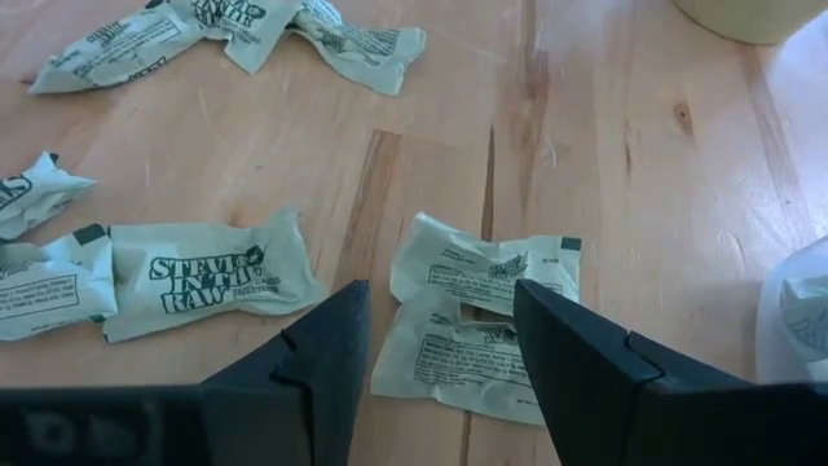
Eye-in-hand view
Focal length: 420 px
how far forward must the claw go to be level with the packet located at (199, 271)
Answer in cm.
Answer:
1.0 centimeters
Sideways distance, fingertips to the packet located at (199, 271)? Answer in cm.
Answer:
Left: 6.9 centimeters
